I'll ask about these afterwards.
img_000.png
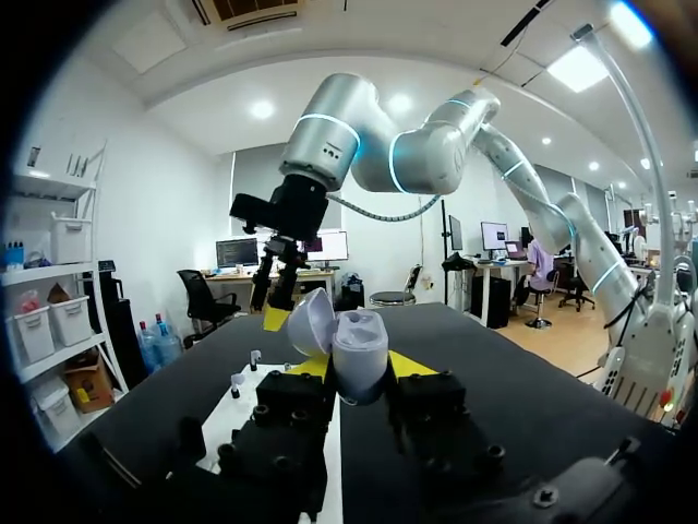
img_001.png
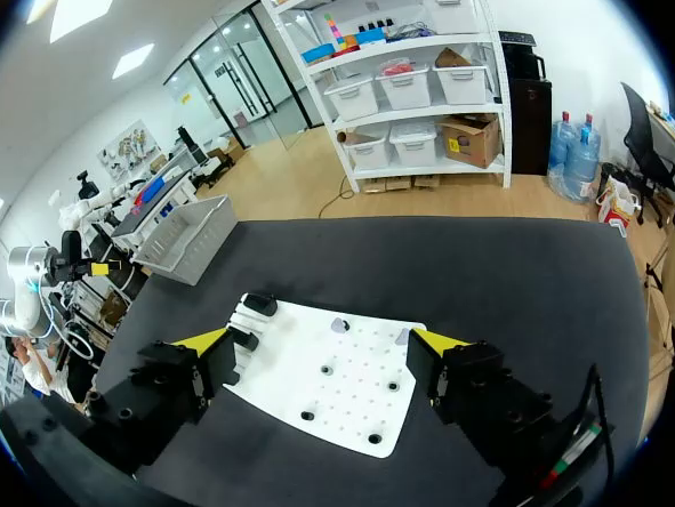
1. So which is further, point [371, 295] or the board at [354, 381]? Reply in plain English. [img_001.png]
Comparing the board at [354, 381] and point [371, 295], the more distant object is point [371, 295].
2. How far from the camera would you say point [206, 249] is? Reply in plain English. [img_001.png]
From the look of it, point [206, 249] is 0.51m from the camera.
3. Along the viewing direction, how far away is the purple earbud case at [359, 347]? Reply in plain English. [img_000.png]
Along the camera's viewing axis, the purple earbud case at [359, 347] is 0.10m out.
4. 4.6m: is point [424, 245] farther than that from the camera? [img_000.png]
No
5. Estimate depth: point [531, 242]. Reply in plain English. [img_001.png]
The estimated depth of point [531, 242] from the camera is 0.26m.
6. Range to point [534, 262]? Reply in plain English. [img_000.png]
From the lens, point [534, 262] is about 1.73m away.
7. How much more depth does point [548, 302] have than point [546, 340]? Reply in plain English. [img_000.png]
Subtracting the depth of point [546, 340] from that of point [548, 302] gives 1.01m.
